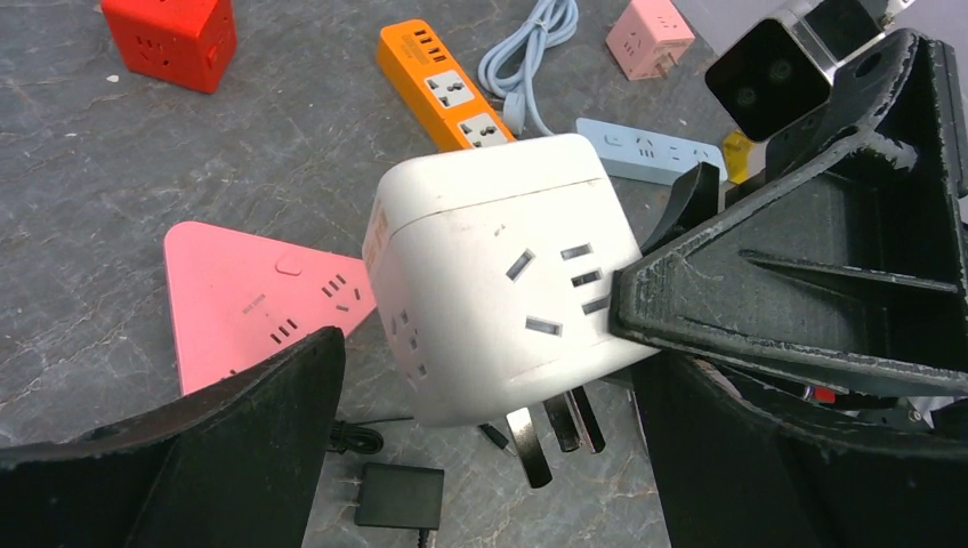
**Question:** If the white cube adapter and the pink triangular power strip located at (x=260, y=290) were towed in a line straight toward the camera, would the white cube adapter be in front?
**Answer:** yes

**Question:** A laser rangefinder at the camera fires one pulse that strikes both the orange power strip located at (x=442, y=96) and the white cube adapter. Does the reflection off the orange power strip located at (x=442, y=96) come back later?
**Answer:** yes

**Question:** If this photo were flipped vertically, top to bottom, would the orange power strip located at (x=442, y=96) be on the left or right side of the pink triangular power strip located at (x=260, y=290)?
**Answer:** right

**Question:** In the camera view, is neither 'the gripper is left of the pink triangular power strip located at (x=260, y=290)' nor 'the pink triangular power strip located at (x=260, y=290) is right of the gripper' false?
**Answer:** no

